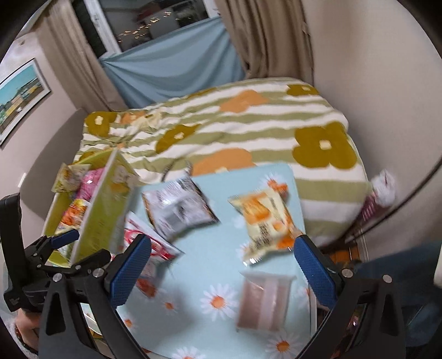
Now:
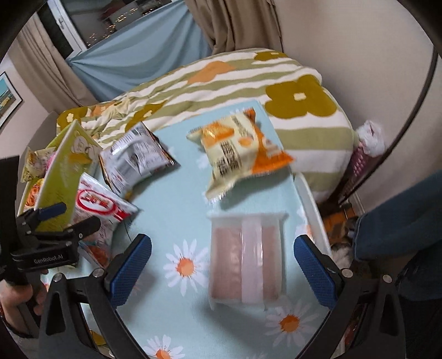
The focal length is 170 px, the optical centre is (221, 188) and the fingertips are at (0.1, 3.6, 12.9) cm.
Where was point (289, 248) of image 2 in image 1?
[291, 300]
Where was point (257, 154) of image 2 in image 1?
[284, 236]
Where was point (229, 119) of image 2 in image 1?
[267, 198]
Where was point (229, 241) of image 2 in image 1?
[254, 291]
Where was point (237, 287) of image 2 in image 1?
[255, 322]
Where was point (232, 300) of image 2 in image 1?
[250, 329]
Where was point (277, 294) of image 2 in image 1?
[278, 328]
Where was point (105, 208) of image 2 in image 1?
[154, 250]
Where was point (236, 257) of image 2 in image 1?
[258, 303]
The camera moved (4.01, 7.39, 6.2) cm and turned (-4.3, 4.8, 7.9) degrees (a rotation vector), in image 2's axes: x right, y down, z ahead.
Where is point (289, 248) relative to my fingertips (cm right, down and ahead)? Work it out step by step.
Match in image 1: (291, 300)
Lens distortion: too large to triangulate
Depth by eye: about 15.3 cm
Right of the camera: about 6.8 cm
Down from the camera: about 6.0 cm
From the fingertips = (right, down, depth) - fingertips = (6.8, 6.0, 15.3) - (0.1, 3.6, 12.9) = (6.7, 2.4, 2.4) cm
Is that point where the fingertips would close? no
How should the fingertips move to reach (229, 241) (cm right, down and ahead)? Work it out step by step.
Match in image 1: (254, 291)
Lens distortion: too large to triangulate
Depth by eye: about 14.6 cm
Right of the camera = (x - centre x) * depth / focal length = (229 - 221) * 14.6 / 170 = 0.7 cm
Down from the camera = (y - centre y) * depth / focal length = (241 - 188) * 14.6 / 170 = 4.6 cm
From the fingertips = (right, down, depth) - fingertips = (0.7, 4.6, 14.6) - (0.1, 3.6, 12.9) = (0.6, 1.0, 1.7) cm
Is that point where the fingertips would close? maybe
